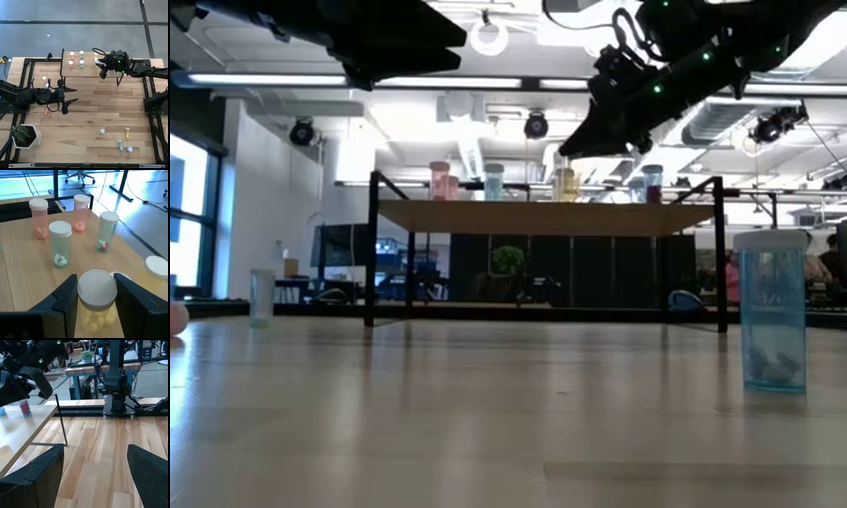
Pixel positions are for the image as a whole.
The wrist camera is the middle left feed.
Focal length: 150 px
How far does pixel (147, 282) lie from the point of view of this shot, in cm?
The camera is 15.9 cm from pixel (147, 282).

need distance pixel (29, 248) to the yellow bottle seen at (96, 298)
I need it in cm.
My estimate is 17.9 cm.

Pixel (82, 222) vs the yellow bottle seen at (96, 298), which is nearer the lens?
That would be the yellow bottle seen at (96, 298).

